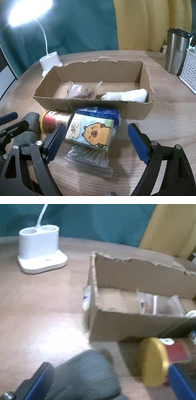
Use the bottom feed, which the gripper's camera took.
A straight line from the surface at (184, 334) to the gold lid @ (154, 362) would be 80 millimeters long.
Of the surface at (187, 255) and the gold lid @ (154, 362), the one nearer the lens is the gold lid @ (154, 362).
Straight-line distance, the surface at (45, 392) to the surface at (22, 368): 85 millimeters.
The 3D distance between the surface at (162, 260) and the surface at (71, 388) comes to 484 millimeters.
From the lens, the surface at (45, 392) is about 86 millimeters away.
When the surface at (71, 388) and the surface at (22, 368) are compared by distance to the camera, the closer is the surface at (71, 388).
